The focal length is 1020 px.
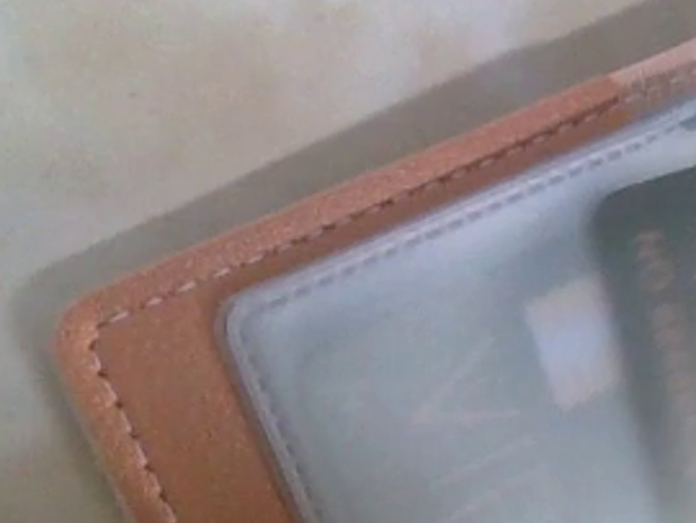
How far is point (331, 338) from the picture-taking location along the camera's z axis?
9.0cm

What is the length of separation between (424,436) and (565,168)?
0.03m

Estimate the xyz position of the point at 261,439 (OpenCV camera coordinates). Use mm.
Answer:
(-7, 16, 89)

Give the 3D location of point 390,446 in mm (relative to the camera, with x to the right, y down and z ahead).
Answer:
(4, 17, 91)

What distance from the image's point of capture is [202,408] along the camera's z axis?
0.291 ft

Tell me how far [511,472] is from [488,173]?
0.093 ft

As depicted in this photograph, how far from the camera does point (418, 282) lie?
0.302ft

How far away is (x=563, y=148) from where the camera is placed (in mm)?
99

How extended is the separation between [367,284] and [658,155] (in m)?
0.03

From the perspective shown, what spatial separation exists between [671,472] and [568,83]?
0.04 meters

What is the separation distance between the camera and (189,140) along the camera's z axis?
0.09 meters

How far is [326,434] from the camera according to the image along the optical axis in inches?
3.54

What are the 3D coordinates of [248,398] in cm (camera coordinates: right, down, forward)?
(-0.9, 1.2, 8.9)

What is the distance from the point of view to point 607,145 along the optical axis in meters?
0.10

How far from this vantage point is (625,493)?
0.311 ft

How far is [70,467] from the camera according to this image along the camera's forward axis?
88 mm
